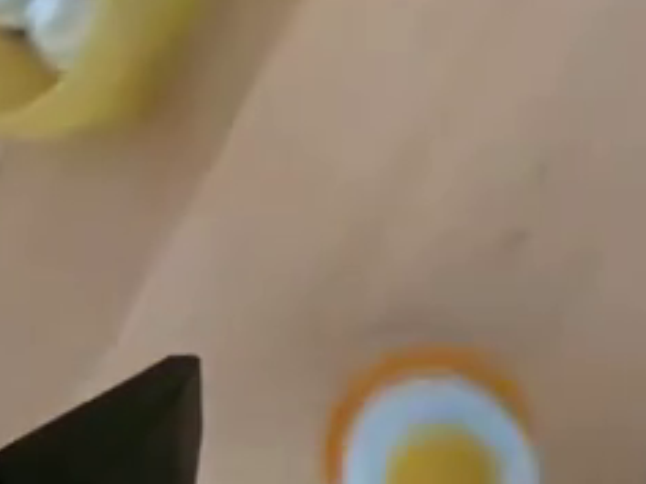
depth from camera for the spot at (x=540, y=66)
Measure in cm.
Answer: 22.6 cm
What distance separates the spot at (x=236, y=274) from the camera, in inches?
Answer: 8.8 in
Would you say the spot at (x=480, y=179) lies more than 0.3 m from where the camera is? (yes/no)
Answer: No
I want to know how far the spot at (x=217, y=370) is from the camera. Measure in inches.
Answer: 8.8 in
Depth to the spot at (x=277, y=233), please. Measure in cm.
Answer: 22.5 cm
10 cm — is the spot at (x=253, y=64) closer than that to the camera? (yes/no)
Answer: No
